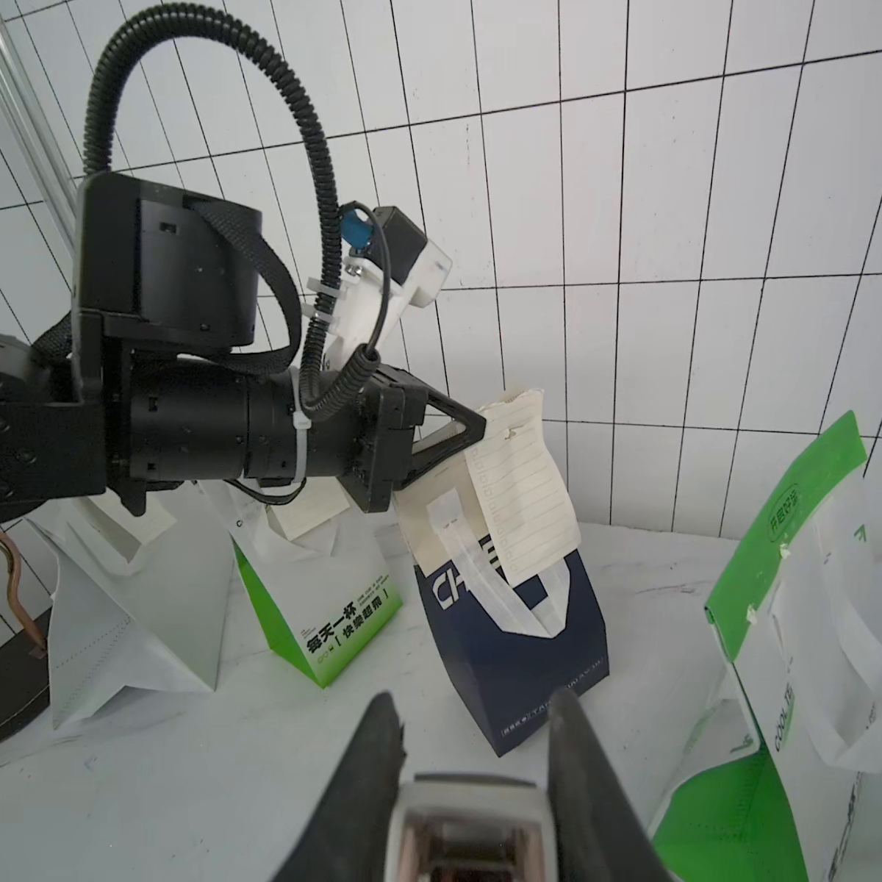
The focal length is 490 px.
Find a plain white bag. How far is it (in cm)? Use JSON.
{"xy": [132, 611], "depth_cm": 45.1}
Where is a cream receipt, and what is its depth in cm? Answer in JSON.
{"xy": [522, 489], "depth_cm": 37.1}
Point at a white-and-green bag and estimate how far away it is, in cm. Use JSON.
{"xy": [323, 603], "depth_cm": 49.1}
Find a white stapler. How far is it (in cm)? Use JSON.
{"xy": [468, 809], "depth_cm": 6.4}
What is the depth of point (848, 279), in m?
0.453
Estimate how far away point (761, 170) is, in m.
0.434
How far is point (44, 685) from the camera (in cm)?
53.0
